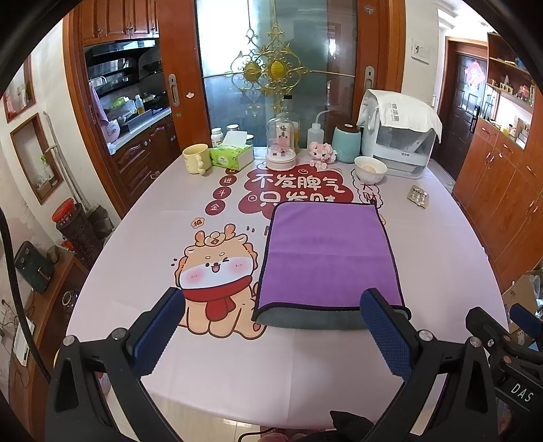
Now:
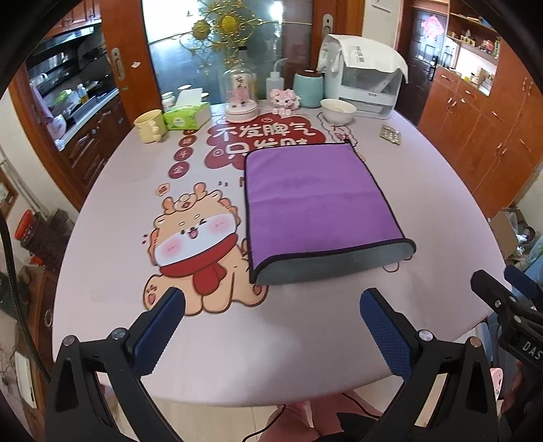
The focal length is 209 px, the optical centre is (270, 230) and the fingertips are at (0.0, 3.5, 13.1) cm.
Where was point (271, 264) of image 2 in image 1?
[271, 309]
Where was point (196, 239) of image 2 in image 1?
[217, 273]
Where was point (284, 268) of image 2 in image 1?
[282, 314]
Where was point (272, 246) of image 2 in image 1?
[277, 294]
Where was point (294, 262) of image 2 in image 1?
[293, 311]
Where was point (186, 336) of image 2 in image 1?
[187, 350]
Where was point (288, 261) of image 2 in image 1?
[288, 309]
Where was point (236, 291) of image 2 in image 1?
[239, 324]
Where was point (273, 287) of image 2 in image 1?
[270, 328]
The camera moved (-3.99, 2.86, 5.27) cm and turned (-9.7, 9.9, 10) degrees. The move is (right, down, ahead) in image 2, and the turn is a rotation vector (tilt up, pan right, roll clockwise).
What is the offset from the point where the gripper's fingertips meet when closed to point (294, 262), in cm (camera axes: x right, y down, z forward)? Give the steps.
Match in image 1: (293, 311)
Lens distortion: small
Corrected for the turn = (293, 311) rotated by (9.7, -9.9, -10) degrees = (267, 270)
Parallax in x = 267 - 294 = -27 px
Pixels from centre = 267 - 270 = -3 px
Depth = (focal length × move right - pixels from centre × move ahead) / parallax = (209 × (-3.99) - (-3) × 5.27) / (-27) = (-833.91 - (-15.81)) / (-27) = -818.1 / (-27) = 30.3 cm
Right of the camera = (x - centre x) × depth / focal length = (294 - 270) × 30.3 / 209 = 3.5 cm
Down from the camera = (y - centre y) × depth / focal length = (262 - 230) × 30.3 / 209 = 4.6 cm
Offset = (right, down, depth) - fingertips = (3.5, 4.6, 30.3) - (0.0, 3.5, 13.1) = (3.5, 1.1, 17.2) cm
Would the fingertips close on that exact spot? no
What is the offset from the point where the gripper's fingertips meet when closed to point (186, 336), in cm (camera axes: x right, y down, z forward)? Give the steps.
Match in image 1: (187, 350)
Lens distortion: too large to triangulate
Depth ≈ 26.0 cm
Right of the camera ≈ -12.3 cm
Down from the camera ≈ 15.5 cm
Offset = (right, down, depth) - fingertips = (-12.3, 15.5, 26.0) - (0.0, 3.5, 13.1) = (-12.3, 12.0, 12.9) cm
Would the fingertips close on that exact spot? no
